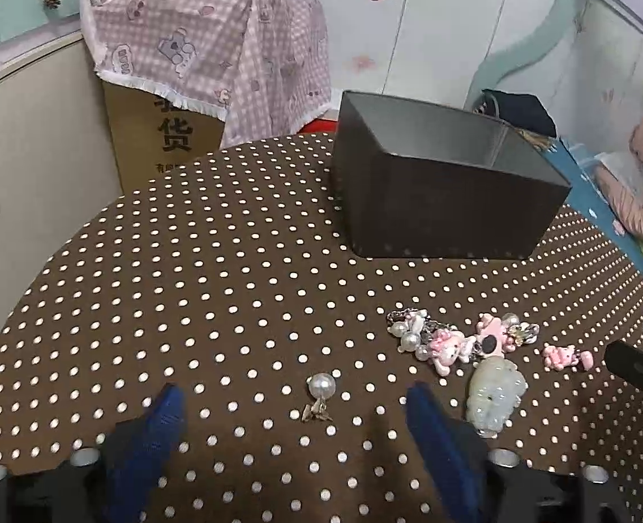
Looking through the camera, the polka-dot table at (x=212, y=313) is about 6 inches away.
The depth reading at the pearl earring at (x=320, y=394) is 5 inches.
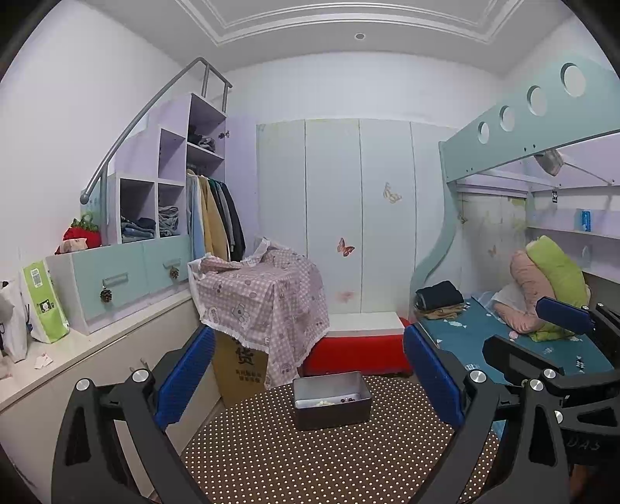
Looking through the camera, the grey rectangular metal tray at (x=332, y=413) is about 15 inches away.
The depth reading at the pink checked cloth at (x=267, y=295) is 40 inches.
